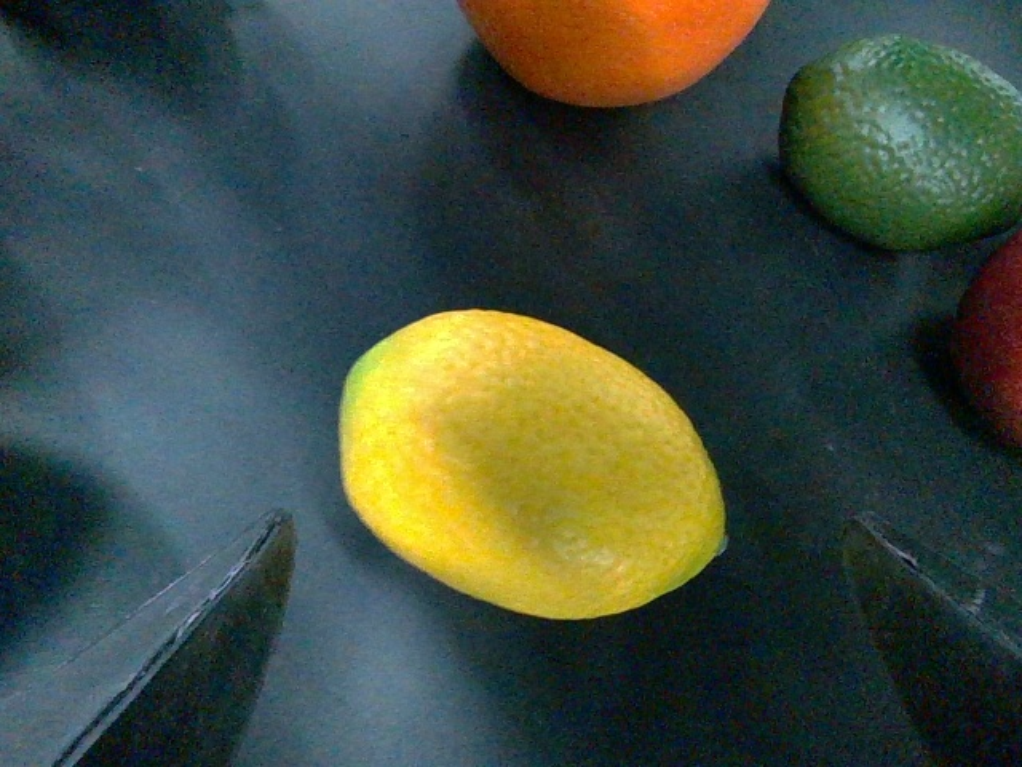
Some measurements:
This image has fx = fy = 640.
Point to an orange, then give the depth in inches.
(615, 39), 6.6 inches
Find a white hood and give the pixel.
No white hood in view, so I can't say.
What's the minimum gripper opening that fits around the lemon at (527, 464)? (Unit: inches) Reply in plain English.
Maybe 2.2 inches.
